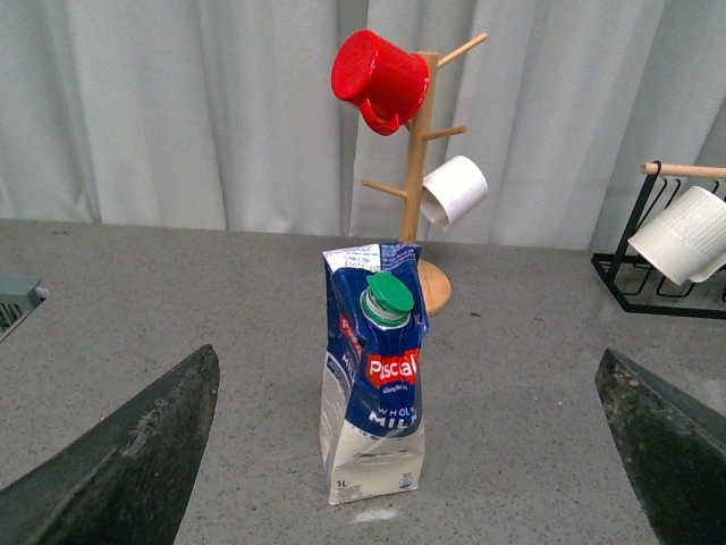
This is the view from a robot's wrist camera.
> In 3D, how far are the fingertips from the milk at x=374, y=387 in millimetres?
roughly 173 mm
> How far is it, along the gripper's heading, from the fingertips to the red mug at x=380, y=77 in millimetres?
roughly 359 mm
